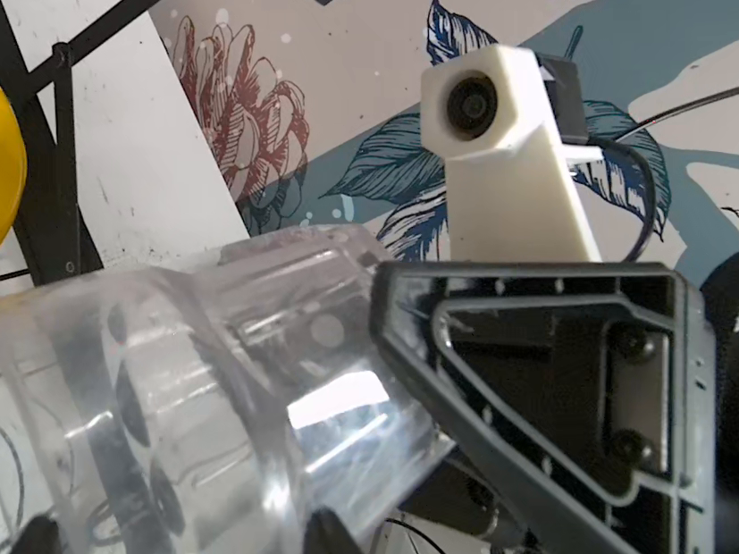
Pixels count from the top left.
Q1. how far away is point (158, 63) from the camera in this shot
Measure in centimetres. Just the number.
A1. 59.5

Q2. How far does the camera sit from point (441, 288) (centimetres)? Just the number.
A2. 13.5

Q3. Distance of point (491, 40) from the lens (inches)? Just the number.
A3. 24.2

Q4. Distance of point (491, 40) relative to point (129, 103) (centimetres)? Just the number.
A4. 34.9

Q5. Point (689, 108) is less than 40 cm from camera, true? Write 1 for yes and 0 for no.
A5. 0

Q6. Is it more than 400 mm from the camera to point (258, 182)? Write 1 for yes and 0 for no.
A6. 1

